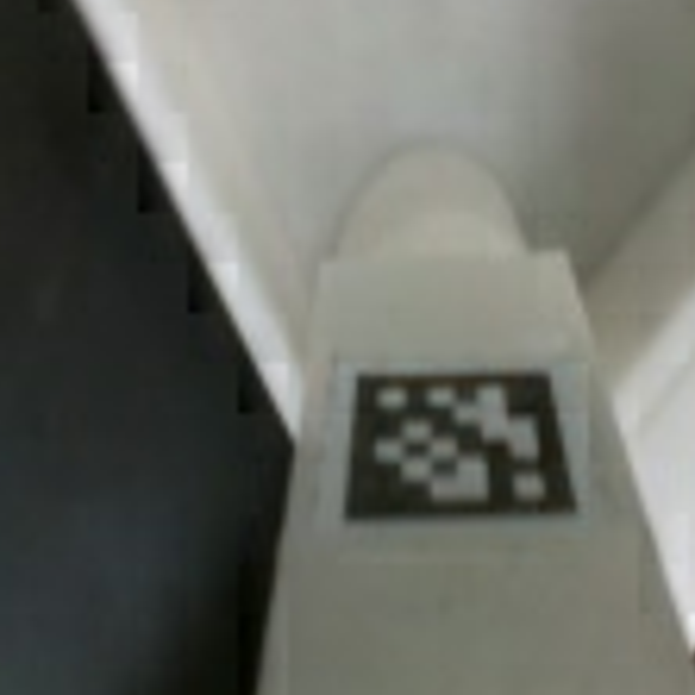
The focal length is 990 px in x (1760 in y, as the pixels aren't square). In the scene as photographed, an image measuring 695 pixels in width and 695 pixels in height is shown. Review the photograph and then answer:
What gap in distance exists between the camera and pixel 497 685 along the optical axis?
2.51 inches

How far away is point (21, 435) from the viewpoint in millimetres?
162

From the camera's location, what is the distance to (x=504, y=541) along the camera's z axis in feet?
0.240

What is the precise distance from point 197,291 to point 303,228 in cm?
1.8

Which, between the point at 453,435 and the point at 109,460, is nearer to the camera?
the point at 453,435

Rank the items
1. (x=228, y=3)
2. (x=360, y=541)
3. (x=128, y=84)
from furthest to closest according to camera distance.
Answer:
1. (x=228, y=3)
2. (x=128, y=84)
3. (x=360, y=541)

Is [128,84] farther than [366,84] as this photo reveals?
No

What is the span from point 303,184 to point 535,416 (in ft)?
0.241

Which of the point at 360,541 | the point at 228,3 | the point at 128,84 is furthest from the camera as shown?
the point at 228,3

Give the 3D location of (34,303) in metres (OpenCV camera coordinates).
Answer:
(-0.049, -0.004, 0.158)

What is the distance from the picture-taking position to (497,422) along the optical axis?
8.4 centimetres

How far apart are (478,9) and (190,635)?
0.075 metres

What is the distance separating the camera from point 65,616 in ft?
0.550

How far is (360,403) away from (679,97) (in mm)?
84

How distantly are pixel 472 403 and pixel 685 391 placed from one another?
0.056 metres

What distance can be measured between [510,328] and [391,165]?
5.9cm

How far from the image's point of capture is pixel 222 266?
0.127 m

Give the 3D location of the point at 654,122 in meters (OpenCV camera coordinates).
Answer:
(0.047, -0.019, 0.150)

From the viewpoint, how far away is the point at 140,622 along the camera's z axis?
0.168 metres

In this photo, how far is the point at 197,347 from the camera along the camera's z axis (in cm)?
15.9

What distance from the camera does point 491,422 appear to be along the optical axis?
84 millimetres

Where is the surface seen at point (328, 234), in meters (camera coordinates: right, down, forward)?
(-0.003, -0.010, 0.153)
